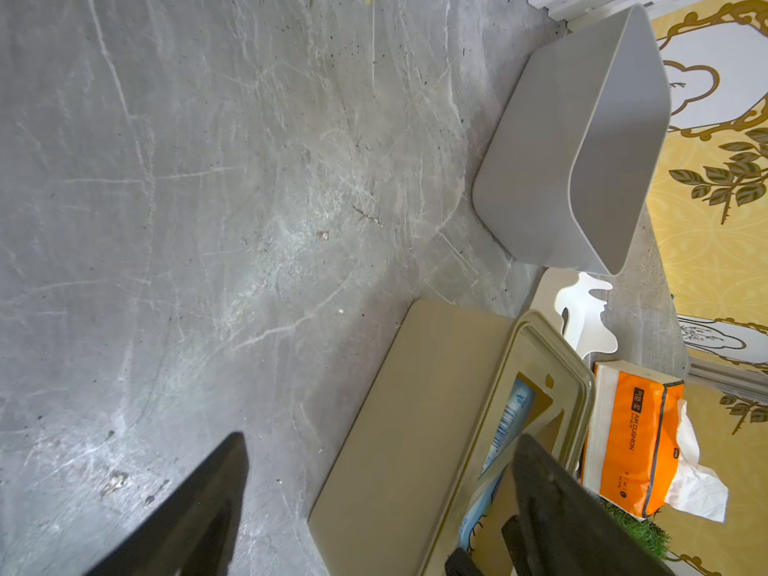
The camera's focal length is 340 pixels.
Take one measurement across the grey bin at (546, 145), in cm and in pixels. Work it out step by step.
Physical span ≈ 15.1 cm
Opposite edges: (504, 109), (658, 160)
Apparent span = sqrt((658 - 504)^2 + (160 - 109)^2) = 162 px
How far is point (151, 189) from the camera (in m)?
0.170
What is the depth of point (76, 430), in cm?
16.1
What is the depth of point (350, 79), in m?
0.228
